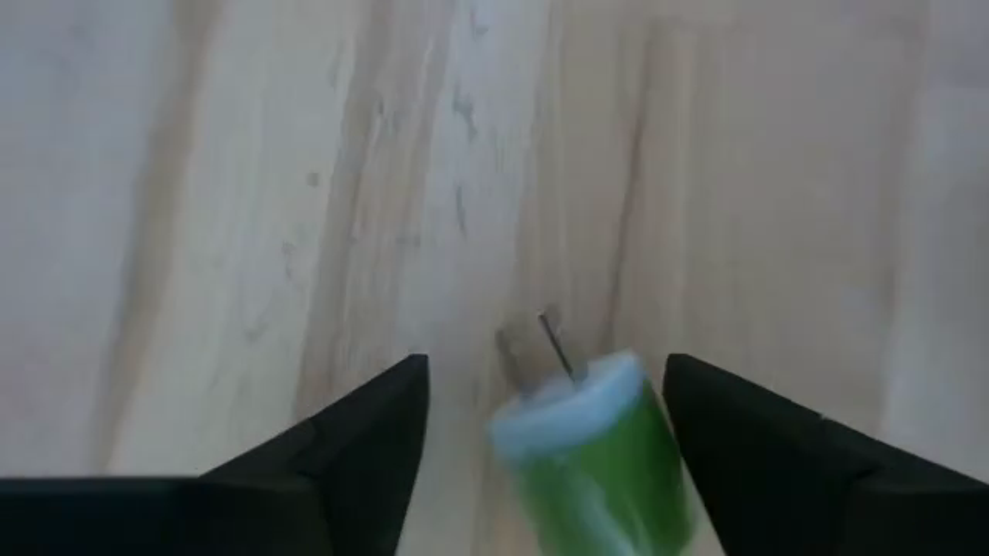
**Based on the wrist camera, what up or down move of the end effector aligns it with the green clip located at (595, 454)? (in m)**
Down by 0.006 metres.

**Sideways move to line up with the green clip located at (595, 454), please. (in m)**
Right by 0.008 metres.

